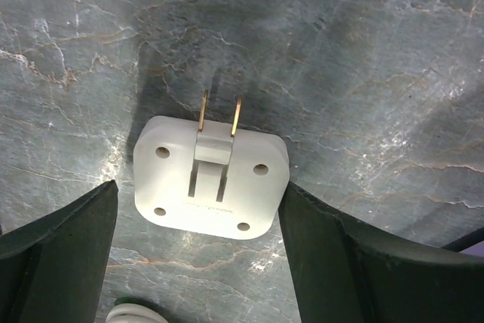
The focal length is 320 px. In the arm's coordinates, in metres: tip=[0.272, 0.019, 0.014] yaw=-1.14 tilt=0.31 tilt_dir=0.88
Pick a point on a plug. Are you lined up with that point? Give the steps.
Plug: at (211, 176)
Where the gripper would land: (197, 188)
Error right in the image ≈ 0.007 m
Error up in the image ≈ 0.015 m
Image right, in the arm's axes = (cos(yaw), sin(yaw)) = (cos(-1.14), sin(-1.14)) = (0.418, -0.909)
Image up, in the arm's axes = (-sin(yaw), cos(yaw)) = (0.909, 0.418)
Move = error right * image right + error up * image up = 0.007 * (0.418, -0.909) + 0.015 * (0.909, 0.418) = (0.017, 0.000) m
New position = tip + move = (0.272, 0.019) + (0.017, 0.000) = (0.289, 0.019) m
Distance to move = sqrt(0.017^2 + 0.000^2) = 0.017 m
Lined up (within 0.02 m)? 0.017 < 0.02, so yes
